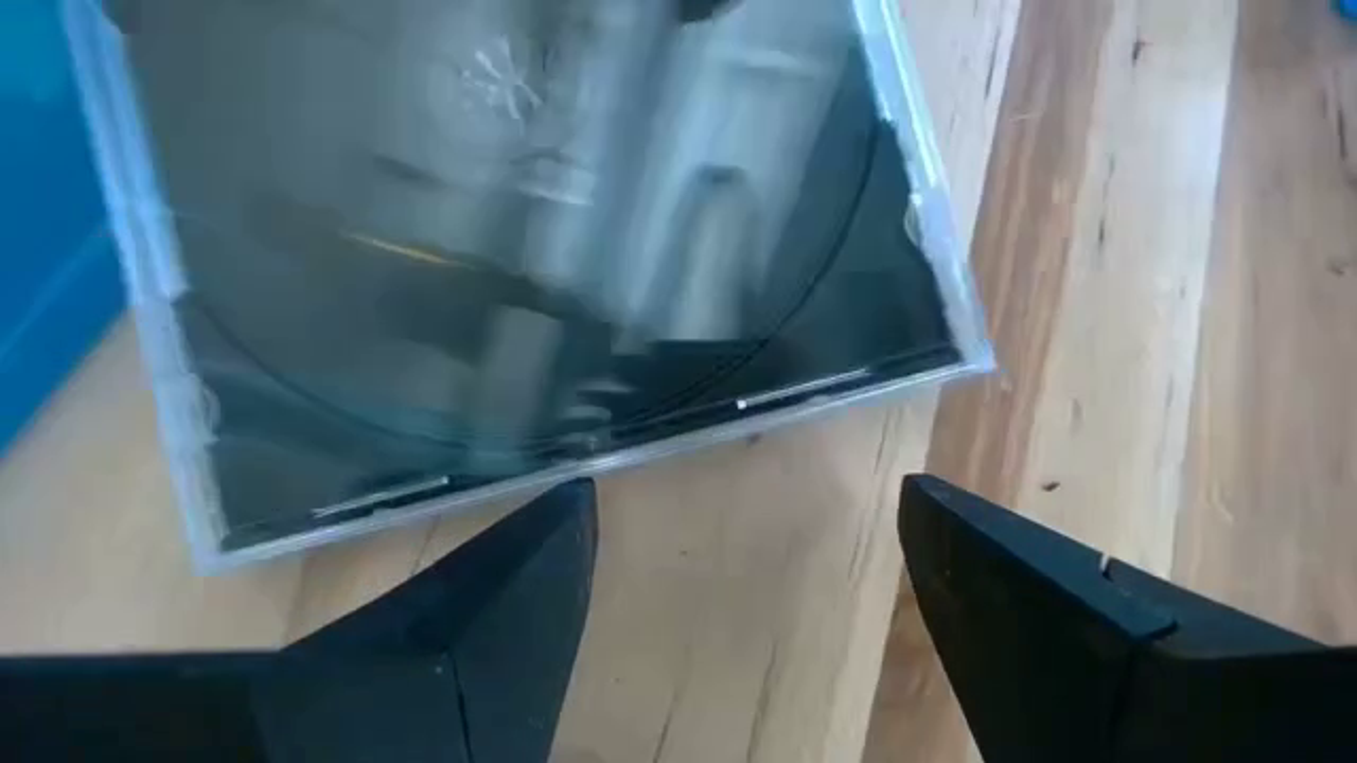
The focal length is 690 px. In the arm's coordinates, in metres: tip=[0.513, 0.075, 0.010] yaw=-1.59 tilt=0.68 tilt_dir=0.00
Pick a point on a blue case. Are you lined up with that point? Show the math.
Blue case: at (58, 261)
Going straight down, the gripper lands at: (754, 507)
Error right in the picture ≈ -0.123 m
Error up in the picture ≈ 0.041 m
Picture right, in the arm's axes = (cos(yaw), sin(yaw)) = (cos(-1.59), sin(-1.59)) = (-0.019, -1.000)
Picture up, in the arm's axes = (-sin(yaw), cos(yaw)) = (1.000, -0.019)
Move = error right × picture right + error up × picture up = -0.123 × (-0.019, -1.000) + 0.041 × (1.000, -0.019) = (0.043, 0.122) m
Target = tip + move = (0.513, 0.075) + (0.043, 0.122) = (0.556, 0.197) m
Length of the move = √(0.043² + 0.122²) = 0.129 m
Lined up (within 0.02 m)? 0.129 ≥ 0.02, so no
